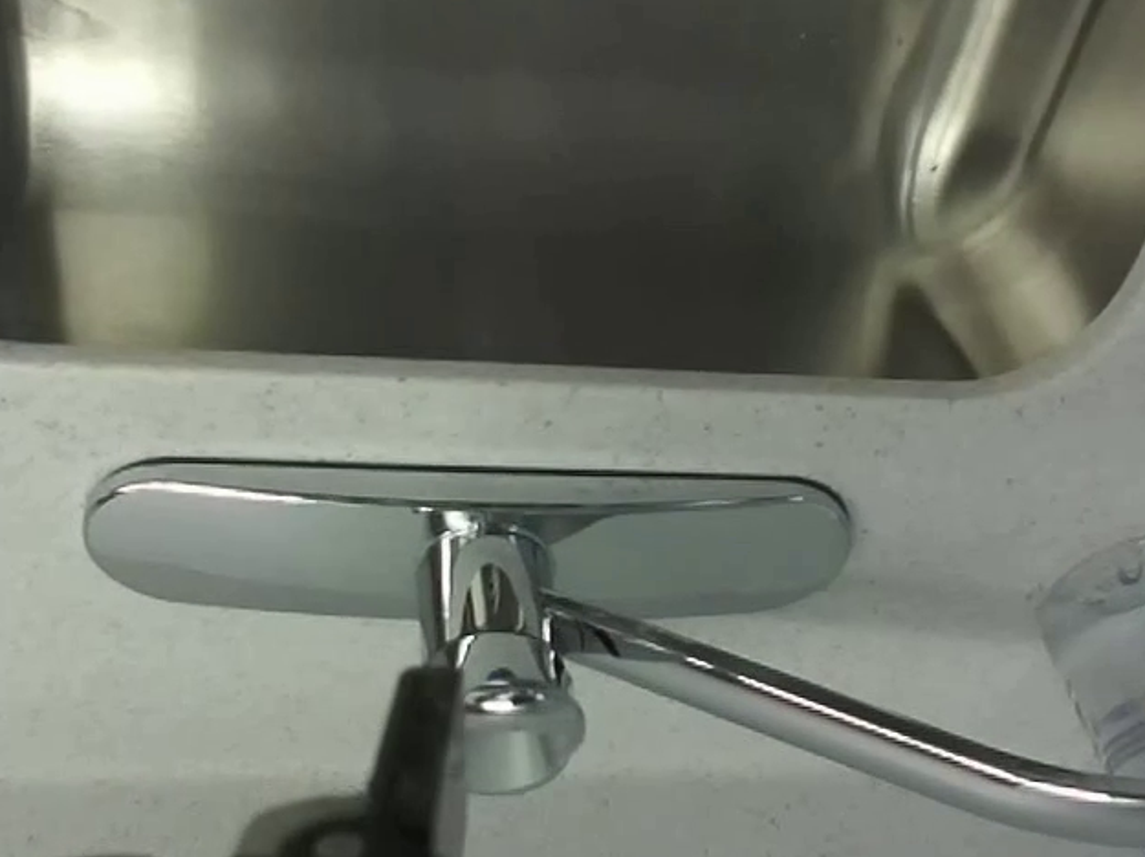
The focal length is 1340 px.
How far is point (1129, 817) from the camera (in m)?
0.383
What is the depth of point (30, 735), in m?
0.513
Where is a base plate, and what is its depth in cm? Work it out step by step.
Location: (215, 533)
Opposite edges: (84, 533), (844, 555)
Size in pixels = √((844 - 84)² + (555 - 533)²) = 760 px
True size ≈ 25.9 cm
Depth = focal length × true size / size in pixels = 1340 × 25.9 / 760 = 45.7 cm
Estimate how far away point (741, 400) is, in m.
0.431
